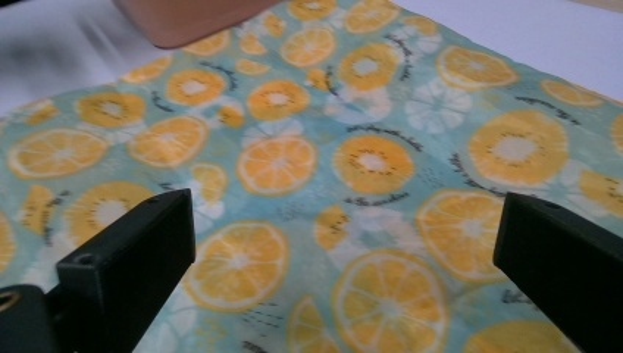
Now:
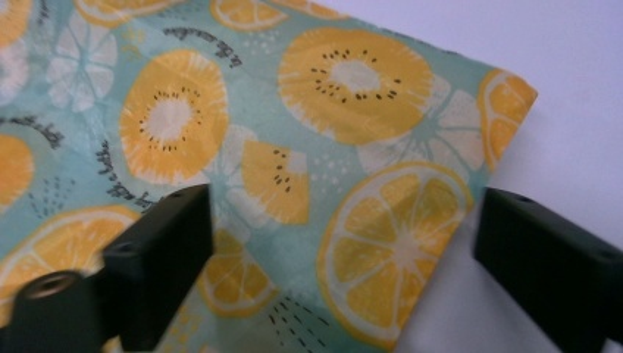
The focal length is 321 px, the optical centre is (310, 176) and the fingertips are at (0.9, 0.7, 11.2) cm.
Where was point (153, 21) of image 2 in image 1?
[505, 91]
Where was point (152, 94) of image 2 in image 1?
[499, 132]
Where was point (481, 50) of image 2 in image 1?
out of view
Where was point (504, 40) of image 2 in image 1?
out of view
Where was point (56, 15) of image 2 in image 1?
[416, 78]
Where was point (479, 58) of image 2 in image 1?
out of view
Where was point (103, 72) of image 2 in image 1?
[454, 114]
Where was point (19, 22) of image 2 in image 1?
[384, 77]
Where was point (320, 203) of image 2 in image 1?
out of view
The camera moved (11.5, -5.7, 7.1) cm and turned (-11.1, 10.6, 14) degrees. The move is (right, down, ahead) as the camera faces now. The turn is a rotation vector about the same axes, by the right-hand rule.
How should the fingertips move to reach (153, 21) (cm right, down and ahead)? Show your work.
Same point in image 1: (505, 91)
Lens distortion: small
With the camera's turn undone = (505, 91) rotated by (11.1, -10.6, -14) degrees = (411, -8)
Disparity in x = 411 - 153 = 258 px
Pixels from centre = 411 - 310 = 101 px
Depth = (focal length · move right - pixels from centre · move ahead) / disparity = (321 · 11.5 - 101 · 7.1) / 258 = (3691.5 - 717.1) / 258 = 2974.4 / 258 = 11.5 cm
Right of the camera = (x - centre x) · depth / focal length = (153 - 310) · 11.5 / 321 = -5.6 cm
Down from the camera = (y - centre y) · depth / focal length = (21 - 176) · 11.5 / 321 = -5.6 cm
From the fingertips = (right, down, depth) - fingertips = (-5.6, -5.6, 11.5) - (0.9, 0.7, 11.2) = (-6.5, -6.3, 0.3) cm
Between the fingers? no
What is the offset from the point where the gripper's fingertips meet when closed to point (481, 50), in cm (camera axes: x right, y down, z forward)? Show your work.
Same point in image 1: out of view, so can't triangulate
Depth by eye ≈ 13.0 cm
Right of the camera = (x - centre x) · depth / focal length = (481 - 310) · 13.0 / 321 = 6.9 cm
Down from the camera = (y - centre y) · depth / focal length = (50 - 176) · 13.0 / 321 = -5.1 cm
From the fingertips = (right, down, depth) - fingertips = (6.9, -5.1, 13.0) - (0.9, 0.7, 11.2) = (6.0, -5.8, 1.8) cm
Between the fingers? no
